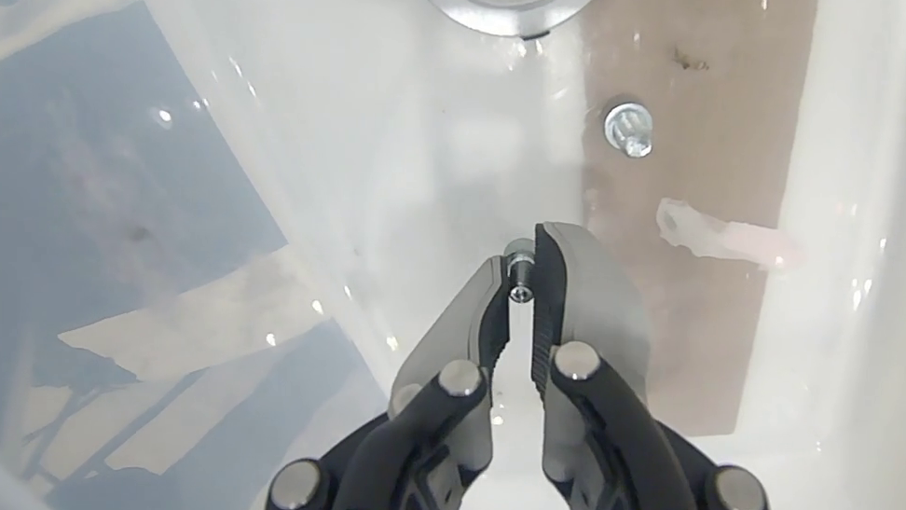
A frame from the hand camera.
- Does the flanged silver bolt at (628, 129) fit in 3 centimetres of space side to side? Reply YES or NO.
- YES
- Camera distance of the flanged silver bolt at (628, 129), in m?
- 0.121 metres
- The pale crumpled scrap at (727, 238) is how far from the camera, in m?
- 0.142 metres
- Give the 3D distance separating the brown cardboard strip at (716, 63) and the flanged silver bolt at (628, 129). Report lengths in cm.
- 2.7 centimetres
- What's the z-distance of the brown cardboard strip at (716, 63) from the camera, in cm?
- 11.6 centimetres
